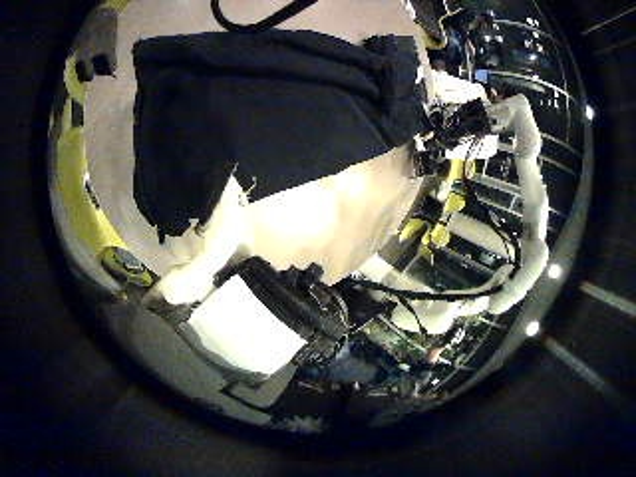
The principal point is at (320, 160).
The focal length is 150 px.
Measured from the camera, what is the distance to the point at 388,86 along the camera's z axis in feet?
0.849

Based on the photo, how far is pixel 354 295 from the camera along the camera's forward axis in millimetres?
465

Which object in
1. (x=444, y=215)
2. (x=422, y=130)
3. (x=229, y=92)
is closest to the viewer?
(x=229, y=92)

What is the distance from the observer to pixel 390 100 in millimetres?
271

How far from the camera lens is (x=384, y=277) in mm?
420

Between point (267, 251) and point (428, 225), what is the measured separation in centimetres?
305.9

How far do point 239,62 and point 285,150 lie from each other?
11.5 cm

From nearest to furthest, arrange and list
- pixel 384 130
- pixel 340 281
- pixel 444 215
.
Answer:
pixel 384 130
pixel 340 281
pixel 444 215

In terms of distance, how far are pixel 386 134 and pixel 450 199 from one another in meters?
3.551

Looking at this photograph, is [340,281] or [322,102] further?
[340,281]

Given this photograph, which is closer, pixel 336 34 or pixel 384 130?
pixel 336 34

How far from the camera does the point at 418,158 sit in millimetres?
400

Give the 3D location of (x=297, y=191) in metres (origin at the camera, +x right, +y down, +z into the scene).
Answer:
(-0.037, 0.049, 0.236)

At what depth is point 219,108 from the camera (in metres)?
0.137

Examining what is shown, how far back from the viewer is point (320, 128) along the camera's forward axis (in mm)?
209

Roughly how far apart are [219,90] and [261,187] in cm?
12.6

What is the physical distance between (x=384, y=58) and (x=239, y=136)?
0.926 feet

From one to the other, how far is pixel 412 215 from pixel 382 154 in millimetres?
2943

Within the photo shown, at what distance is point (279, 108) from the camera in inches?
6.80

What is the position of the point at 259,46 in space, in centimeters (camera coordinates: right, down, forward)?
(-6.9, -13.0, 13.7)

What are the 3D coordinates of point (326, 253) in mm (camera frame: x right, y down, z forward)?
(15, 214, 314)

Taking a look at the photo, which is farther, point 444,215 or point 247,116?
point 444,215

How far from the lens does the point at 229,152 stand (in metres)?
0.152
